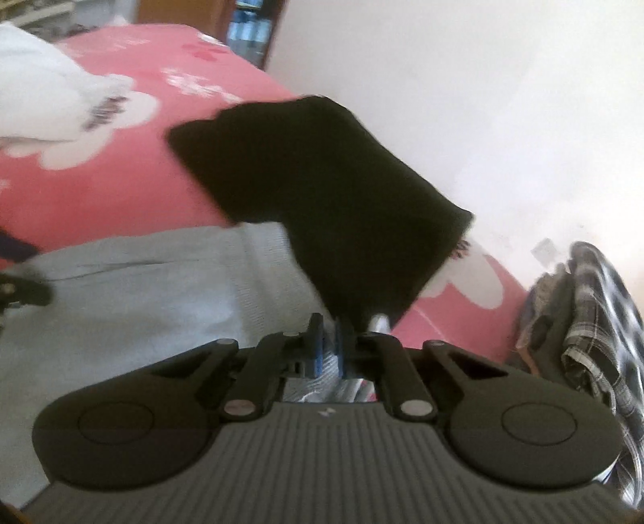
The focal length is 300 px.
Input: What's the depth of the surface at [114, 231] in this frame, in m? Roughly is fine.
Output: 0.19
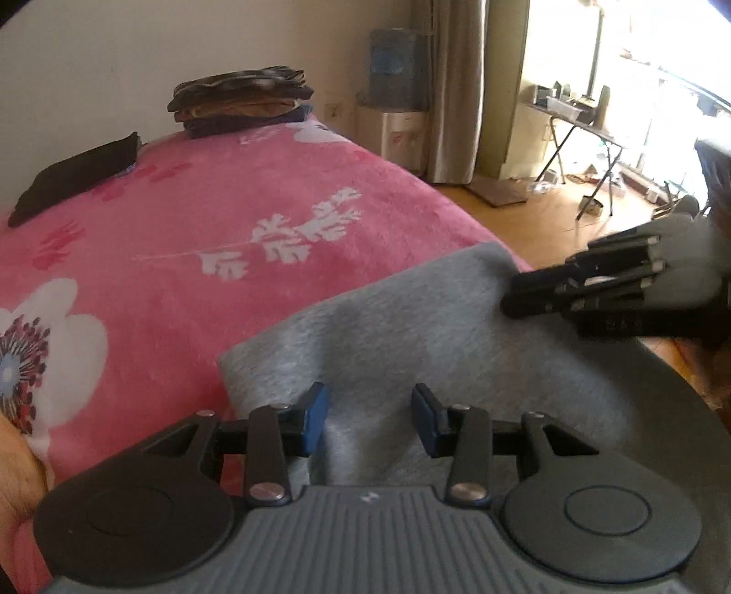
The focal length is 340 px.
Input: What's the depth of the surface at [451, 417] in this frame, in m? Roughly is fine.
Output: 0.10
